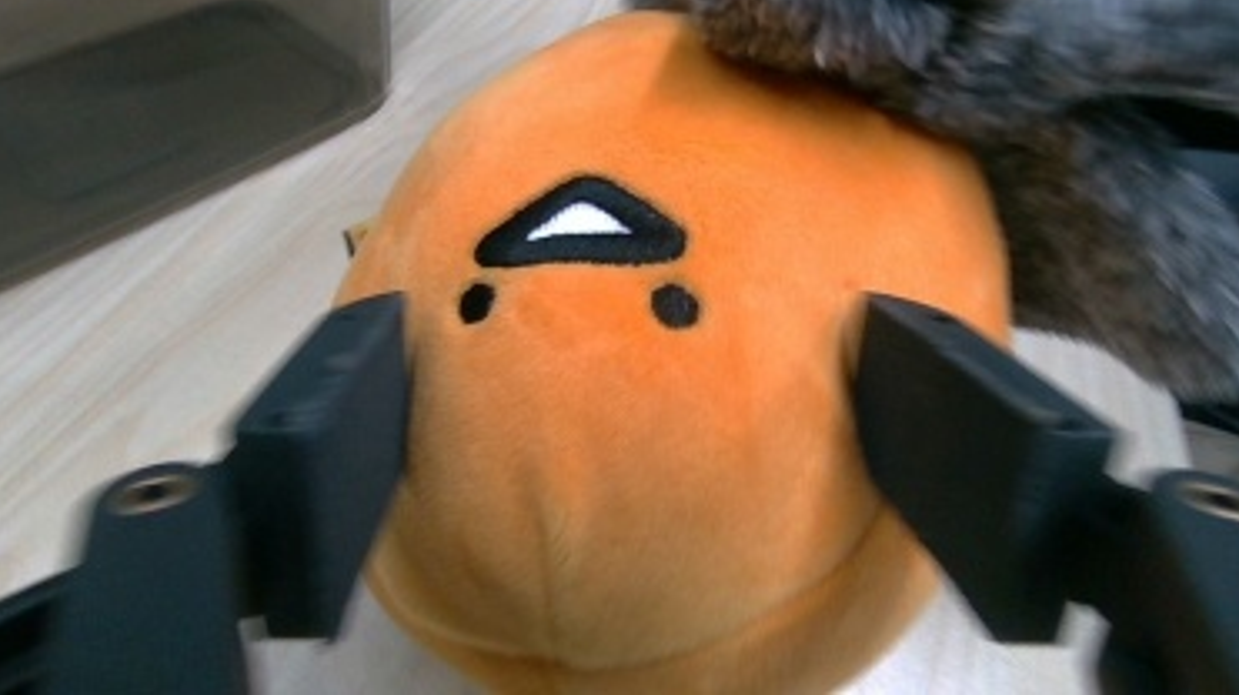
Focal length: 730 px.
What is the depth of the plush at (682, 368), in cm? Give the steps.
Actual size ≈ 12.6 cm
Opposite edges: (371, 589), (1101, 71)
Apparent size = sqrt((1101 - 371)^2 + (589 - 71)^2) = 895 px
Depth = focal length * actual size / apparent size = 730 * 12.6 / 895 = 10.3 cm
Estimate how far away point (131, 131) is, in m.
0.260
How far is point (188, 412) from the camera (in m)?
0.187
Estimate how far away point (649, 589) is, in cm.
8.0
